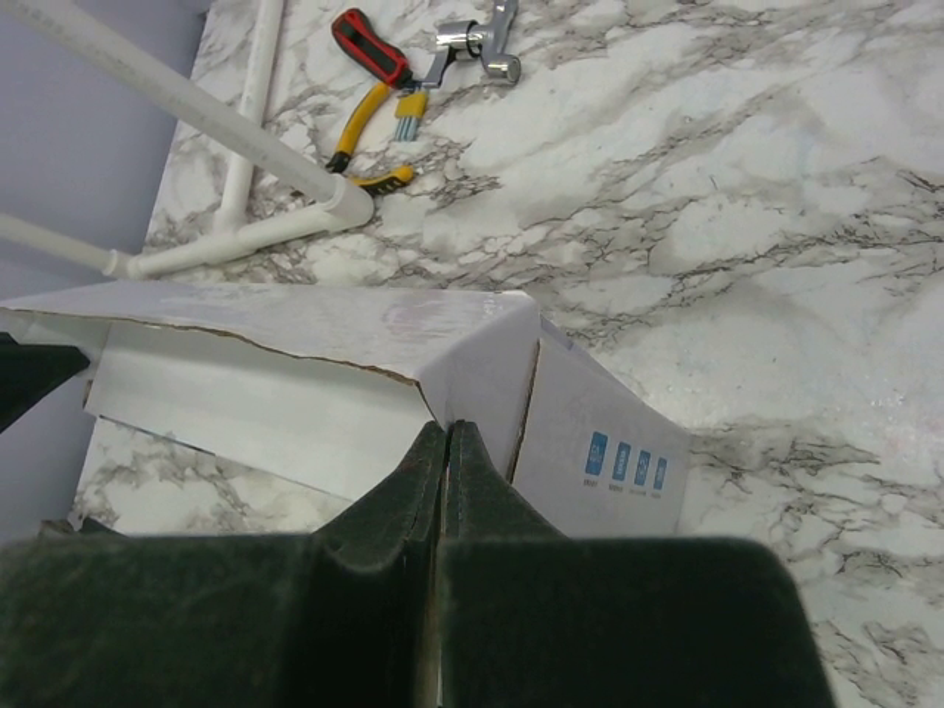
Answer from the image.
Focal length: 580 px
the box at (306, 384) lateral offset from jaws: Left: 0.059 meters.
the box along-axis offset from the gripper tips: 0.056 meters.
